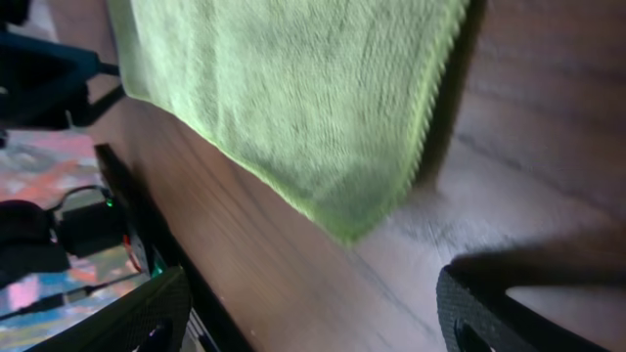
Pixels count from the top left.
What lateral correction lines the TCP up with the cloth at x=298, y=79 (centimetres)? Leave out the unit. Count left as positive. 0.5
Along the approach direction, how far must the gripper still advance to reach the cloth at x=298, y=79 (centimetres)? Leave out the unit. 5.4
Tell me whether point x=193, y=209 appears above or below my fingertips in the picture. above
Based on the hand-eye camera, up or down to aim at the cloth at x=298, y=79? up
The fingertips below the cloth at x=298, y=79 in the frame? yes
